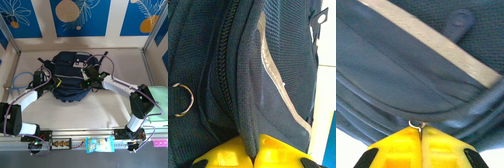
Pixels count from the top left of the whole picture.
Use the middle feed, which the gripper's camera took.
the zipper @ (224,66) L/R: left
